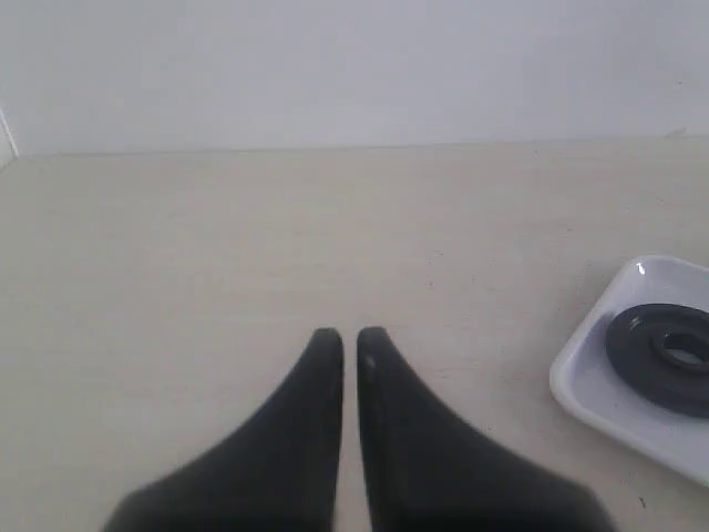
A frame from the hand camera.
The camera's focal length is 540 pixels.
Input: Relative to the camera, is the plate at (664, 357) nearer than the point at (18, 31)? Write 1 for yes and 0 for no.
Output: 1
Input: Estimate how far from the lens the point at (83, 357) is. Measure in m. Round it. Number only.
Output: 0.38
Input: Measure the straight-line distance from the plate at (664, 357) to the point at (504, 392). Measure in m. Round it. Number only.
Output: 0.10
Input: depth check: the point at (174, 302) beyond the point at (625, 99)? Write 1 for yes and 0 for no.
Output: 0
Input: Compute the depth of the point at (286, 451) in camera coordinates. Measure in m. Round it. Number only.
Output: 0.07
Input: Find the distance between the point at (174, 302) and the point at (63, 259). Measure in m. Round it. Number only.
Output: 0.13
